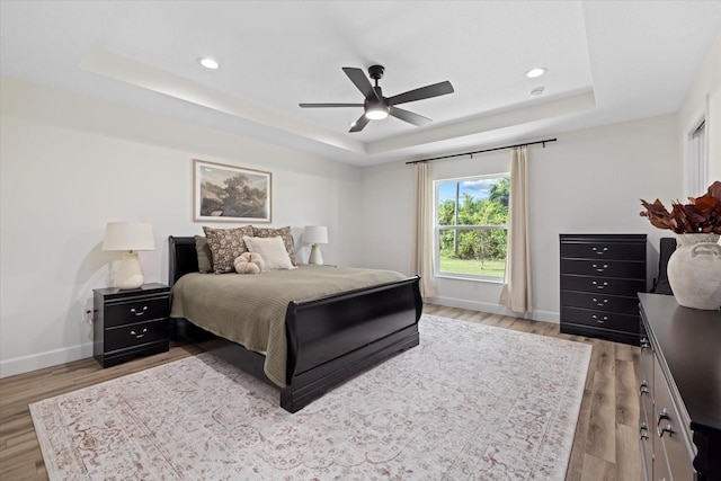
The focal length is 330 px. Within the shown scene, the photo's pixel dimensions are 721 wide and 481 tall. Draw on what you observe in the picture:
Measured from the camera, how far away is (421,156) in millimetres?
5430

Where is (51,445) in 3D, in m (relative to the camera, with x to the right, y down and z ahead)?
(-1.73, 1.15, 1.84)

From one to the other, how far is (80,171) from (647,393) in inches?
175

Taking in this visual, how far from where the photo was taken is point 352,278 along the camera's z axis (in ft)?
9.64

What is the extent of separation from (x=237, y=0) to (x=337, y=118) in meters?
2.24

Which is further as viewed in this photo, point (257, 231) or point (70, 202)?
point (257, 231)

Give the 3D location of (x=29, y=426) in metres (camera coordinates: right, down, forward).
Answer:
(-2.04, 1.15, 2.03)

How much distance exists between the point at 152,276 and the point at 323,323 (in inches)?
93.1

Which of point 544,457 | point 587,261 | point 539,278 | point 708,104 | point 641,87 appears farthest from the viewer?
point 539,278

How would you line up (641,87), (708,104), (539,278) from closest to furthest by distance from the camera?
(708,104) → (641,87) → (539,278)

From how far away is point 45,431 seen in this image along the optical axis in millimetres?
1963

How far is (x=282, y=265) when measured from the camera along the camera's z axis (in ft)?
13.0

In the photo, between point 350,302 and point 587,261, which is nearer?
point 350,302

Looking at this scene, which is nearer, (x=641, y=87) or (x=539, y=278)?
(x=641, y=87)

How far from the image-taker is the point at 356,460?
1738 millimetres

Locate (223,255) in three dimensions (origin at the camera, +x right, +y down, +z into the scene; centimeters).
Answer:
(-152, 16, 366)

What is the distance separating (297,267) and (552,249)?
10.9 ft

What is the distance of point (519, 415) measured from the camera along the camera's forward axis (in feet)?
7.08

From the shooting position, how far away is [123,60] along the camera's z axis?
2.82m

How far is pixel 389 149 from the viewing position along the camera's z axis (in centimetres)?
518

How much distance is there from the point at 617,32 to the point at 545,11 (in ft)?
1.51

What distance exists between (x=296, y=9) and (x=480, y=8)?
122 cm

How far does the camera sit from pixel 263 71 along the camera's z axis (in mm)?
3045
